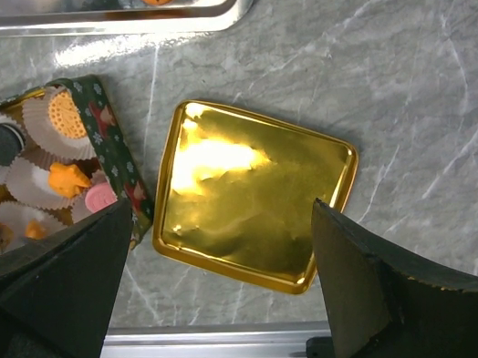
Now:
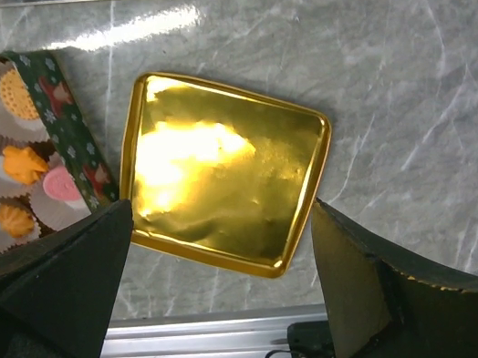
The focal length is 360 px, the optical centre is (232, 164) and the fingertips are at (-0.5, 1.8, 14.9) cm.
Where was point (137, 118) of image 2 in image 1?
[174, 140]
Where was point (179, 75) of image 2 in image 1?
[215, 103]
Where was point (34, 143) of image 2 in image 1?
[78, 160]
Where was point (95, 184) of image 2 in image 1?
[134, 201]
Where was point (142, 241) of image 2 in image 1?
[171, 254]
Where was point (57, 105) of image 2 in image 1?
[103, 127]
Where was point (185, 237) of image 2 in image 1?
[213, 252]
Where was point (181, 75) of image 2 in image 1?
[217, 103]
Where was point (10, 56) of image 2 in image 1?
[64, 82]
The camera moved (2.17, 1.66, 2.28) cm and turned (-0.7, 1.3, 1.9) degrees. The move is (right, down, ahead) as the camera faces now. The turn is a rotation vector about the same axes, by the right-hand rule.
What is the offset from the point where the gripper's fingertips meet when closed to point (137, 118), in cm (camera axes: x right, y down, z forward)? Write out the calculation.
Match in image 1: (174, 140)
Lens distortion: small
Corrected for the turn = (174, 140) rotated by (0.7, -1.3, -1.9) degrees = (165, 138)
Disparity in x = 165 - 137 = 28 px
Pixels from centre = 165 - 232 = -67 px
Depth = (focal length · move right - pixels from centre · move ahead) / disparity = (360 · 2.17 - (-67) · 2.28) / 28 = (781.2 - (-152.76)) / 28 = 933.96 / 28 = 33.4 cm
Right of the camera = (x - centre x) · depth / focal length = (137 - 232) · 33.4 / 360 = -8.8 cm
Down from the camera = (y - centre y) · depth / focal length = (118 - 164) · 33.4 / 360 = -4.3 cm
From the fingertips = (right, down, depth) - fingertips = (-8.8, -4.3, 33.4) - (-0.5, 1.8, 14.9) = (-8.3, -6.1, 18.5) cm
Would the fingertips close on that exact spot? no
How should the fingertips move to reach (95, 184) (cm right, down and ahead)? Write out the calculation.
Match in image 1: (134, 201)
Lens distortion: small
Corrected for the turn = (134, 201) rotated by (0.7, -1.3, -1.9) degrees = (127, 200)
Disparity in x = 127 - 95 = 32 px
Pixels from centre = 127 - 232 = -105 px
Depth = (focal length · move right - pixels from centre · move ahead) / disparity = (360 · 2.17 - (-105) · 2.28) / 32 = (781.2 - (-239.4)) / 32 = 1020.6 / 32 = 31.9 cm
Right of the camera = (x - centre x) · depth / focal length = (95 - 232) · 31.9 / 360 = -12.1 cm
Down from the camera = (y - centre y) · depth / focal length = (184 - 164) · 31.9 / 360 = 1.8 cm
From the fingertips = (right, down, depth) - fingertips = (-12.1, 1.8, 31.9) - (-0.5, 1.8, 14.9) = (-11.6, 0.0, 17.0) cm
Would the fingertips close on that exact spot? no
